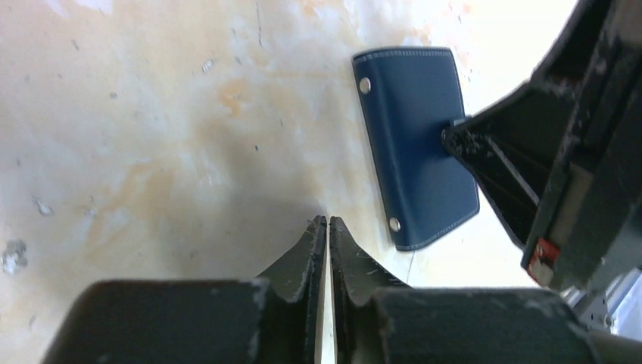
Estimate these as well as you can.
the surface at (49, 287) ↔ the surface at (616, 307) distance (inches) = 21
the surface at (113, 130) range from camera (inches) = 4
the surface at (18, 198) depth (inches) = 4
